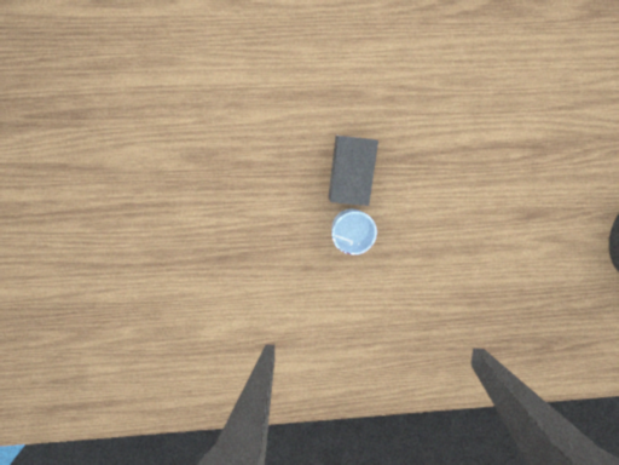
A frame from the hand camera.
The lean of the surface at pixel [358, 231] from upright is 89 degrees.
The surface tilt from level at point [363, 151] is 0 degrees.
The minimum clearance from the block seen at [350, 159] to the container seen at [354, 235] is 0.2in.
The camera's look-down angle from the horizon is 74 degrees.
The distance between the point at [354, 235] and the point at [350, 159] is 2.4in.
